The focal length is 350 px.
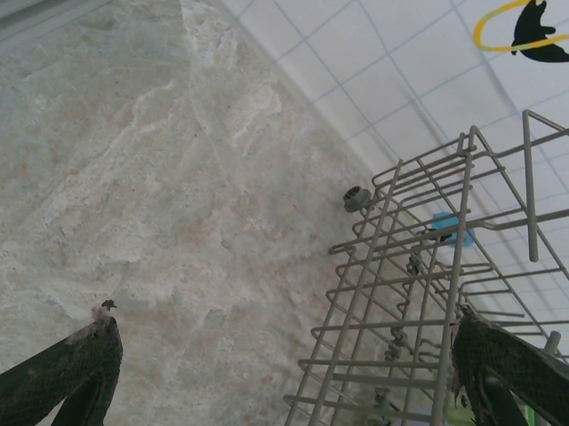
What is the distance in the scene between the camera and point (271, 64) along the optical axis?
45.5 centimetres

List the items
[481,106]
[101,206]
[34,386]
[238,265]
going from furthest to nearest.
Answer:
[481,106] → [238,265] → [101,206] → [34,386]

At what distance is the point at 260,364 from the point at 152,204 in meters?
0.162

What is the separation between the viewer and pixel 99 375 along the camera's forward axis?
0.085m

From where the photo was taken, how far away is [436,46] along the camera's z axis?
1.265 ft

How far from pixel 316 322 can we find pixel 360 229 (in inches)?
5.77

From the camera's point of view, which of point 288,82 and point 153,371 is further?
point 288,82

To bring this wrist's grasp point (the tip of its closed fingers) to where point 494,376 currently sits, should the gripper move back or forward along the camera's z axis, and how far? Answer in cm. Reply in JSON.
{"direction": "back", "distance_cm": 1.8}

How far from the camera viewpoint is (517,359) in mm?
70

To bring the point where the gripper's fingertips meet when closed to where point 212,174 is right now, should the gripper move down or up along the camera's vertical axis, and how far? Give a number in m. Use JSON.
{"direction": "up", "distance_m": 0.071}

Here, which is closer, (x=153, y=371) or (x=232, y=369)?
(x=153, y=371)

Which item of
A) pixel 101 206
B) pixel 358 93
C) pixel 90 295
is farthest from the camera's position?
pixel 358 93

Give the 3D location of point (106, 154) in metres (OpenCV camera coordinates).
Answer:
(-0.136, -0.046, 0.266)

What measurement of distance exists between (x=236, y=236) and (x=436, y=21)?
0.310m

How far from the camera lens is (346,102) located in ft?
1.555

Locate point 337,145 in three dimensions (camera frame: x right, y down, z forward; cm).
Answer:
(7.3, -9.4, 47.4)

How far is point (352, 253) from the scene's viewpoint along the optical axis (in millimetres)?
409

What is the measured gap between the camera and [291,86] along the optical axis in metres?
0.468

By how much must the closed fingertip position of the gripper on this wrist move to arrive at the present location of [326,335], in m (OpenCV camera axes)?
(0.043, 0.091, 0.264)

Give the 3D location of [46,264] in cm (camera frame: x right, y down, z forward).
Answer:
(-15.1, 3.2, 22.0)

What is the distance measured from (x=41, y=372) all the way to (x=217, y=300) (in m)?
0.228

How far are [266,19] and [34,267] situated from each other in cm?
37.5

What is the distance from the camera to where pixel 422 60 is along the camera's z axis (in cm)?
40.1

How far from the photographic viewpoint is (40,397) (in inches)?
2.58

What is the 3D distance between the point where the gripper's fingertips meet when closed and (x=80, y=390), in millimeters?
52

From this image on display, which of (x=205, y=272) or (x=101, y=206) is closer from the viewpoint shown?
(x=101, y=206)

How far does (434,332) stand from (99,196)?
17.57 inches
